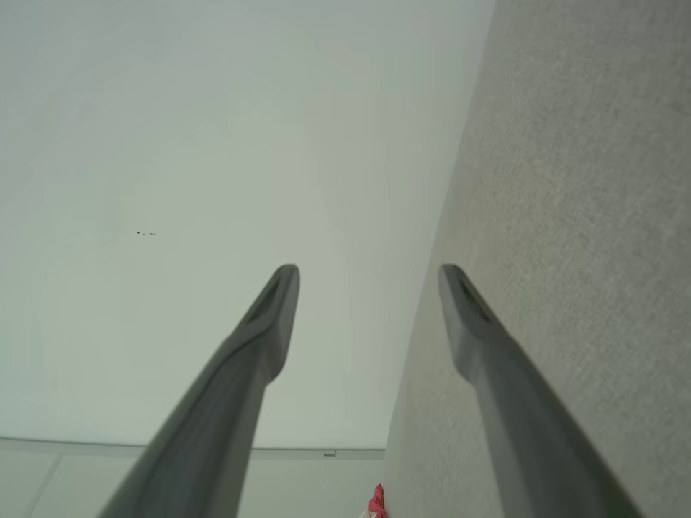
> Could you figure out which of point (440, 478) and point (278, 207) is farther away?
point (278, 207)
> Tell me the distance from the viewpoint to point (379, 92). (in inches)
21.9
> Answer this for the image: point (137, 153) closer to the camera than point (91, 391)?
yes
